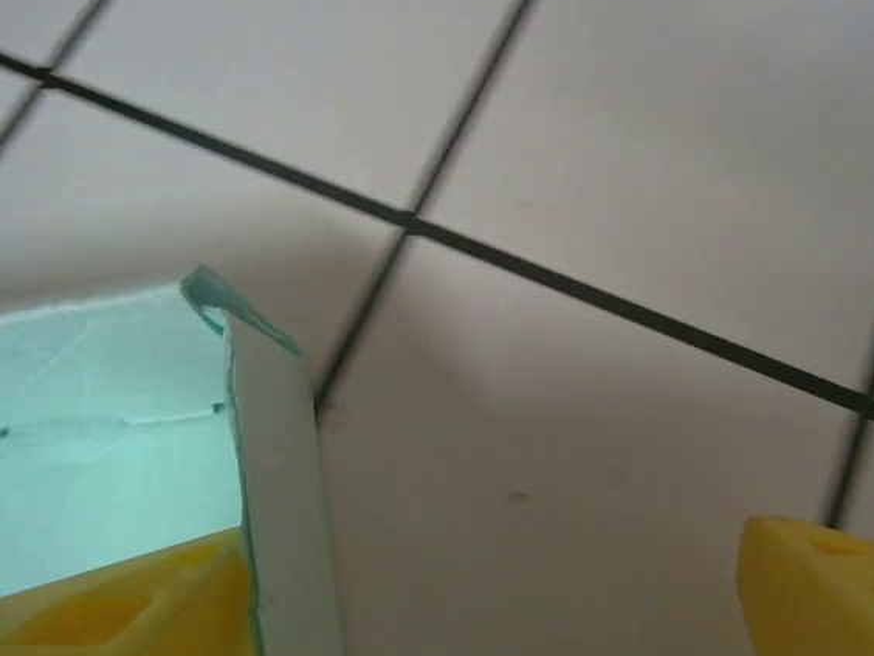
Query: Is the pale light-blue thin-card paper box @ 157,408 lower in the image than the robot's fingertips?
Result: no
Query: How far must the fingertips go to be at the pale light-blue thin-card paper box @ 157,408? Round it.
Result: 3 in
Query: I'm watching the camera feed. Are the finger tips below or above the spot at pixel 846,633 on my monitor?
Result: above
